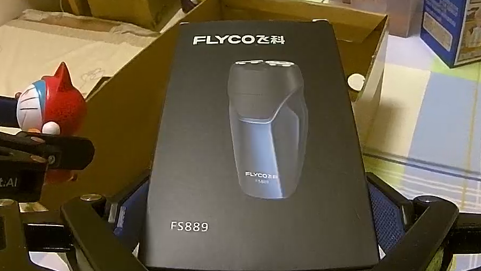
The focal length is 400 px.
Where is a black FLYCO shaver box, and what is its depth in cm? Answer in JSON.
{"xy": [258, 182], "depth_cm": 12.1}
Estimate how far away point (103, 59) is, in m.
1.135
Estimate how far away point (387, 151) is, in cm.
42.3
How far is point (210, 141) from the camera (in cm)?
13.2
